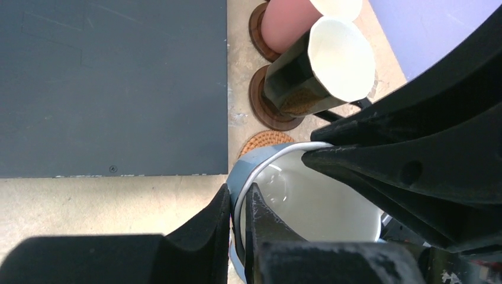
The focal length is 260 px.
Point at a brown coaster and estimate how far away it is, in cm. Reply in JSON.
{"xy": [279, 122], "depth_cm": 32.9}
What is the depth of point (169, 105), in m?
0.233
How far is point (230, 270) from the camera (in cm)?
8.2
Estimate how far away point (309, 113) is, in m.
0.278
